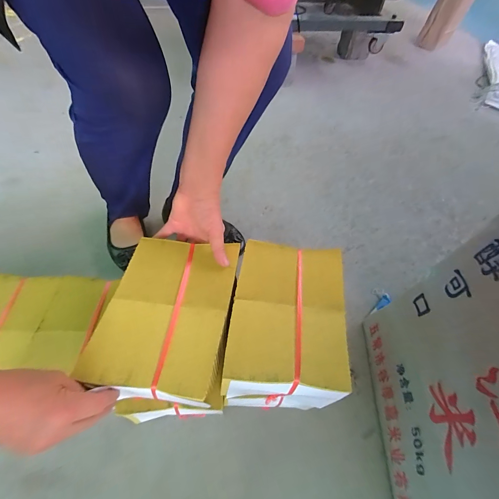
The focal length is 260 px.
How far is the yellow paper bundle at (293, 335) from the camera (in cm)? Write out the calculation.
Edge pixels: (288, 246), (288, 408)
True span ≈ 26.2 cm
Apparent span = 408 − 246 = 162 px
Depth = focal length × true span / apparent span = 260 × 26.2 / 162 = 42.0 cm
